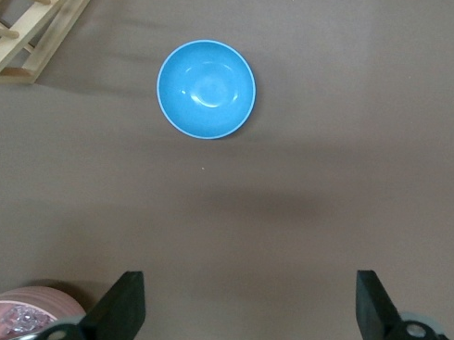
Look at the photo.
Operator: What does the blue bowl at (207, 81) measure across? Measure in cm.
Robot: Roughly 13.5 centimetres.
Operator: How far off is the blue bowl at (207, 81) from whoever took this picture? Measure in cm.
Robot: Roughly 52.5 centimetres.
